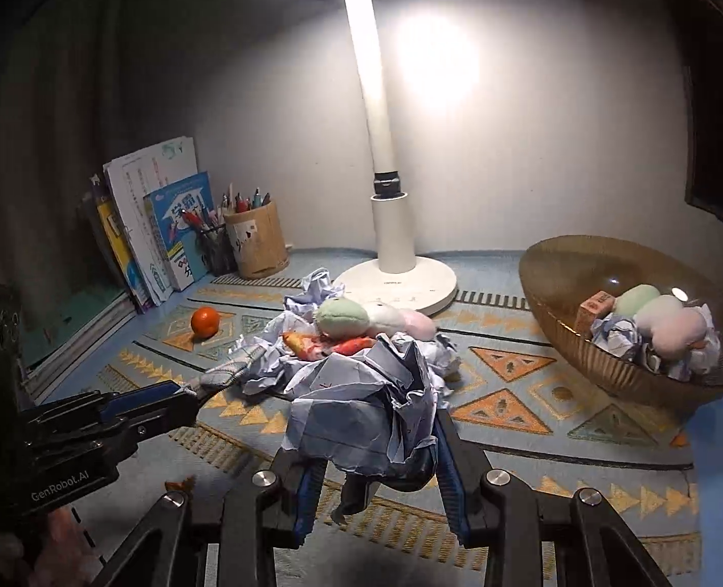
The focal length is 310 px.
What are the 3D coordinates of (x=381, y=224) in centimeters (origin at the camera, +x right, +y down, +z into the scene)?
(2.4, -8.7, 38.9)

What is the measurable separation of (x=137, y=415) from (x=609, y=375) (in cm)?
28.6

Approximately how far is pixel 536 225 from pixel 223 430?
0.438 m

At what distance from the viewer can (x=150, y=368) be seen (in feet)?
1.126

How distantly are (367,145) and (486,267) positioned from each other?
247 mm

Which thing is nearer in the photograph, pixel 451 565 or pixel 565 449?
pixel 451 565

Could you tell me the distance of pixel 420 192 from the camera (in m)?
0.429

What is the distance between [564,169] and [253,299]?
473 mm

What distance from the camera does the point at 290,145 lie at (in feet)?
1.571

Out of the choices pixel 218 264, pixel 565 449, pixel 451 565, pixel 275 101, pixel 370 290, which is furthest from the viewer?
pixel 218 264

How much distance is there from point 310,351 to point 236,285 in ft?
1.108

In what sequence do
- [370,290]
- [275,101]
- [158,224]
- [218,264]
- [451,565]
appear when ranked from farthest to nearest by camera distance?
[218,264]
[158,224]
[275,101]
[370,290]
[451,565]

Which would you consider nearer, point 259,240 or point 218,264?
point 259,240

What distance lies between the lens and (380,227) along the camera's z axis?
0.393 m

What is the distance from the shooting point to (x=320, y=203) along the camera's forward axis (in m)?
0.511

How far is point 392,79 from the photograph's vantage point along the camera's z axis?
361 millimetres

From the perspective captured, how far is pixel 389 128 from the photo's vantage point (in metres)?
0.338

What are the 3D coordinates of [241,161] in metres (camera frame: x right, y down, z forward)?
(-0.228, -0.260, 0.536)

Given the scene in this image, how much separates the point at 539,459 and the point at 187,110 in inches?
31.92

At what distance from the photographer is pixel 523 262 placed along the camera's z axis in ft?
0.910

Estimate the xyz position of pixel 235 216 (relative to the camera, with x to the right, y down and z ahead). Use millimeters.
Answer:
(-204, -130, 476)

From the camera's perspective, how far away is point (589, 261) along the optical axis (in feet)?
1.057
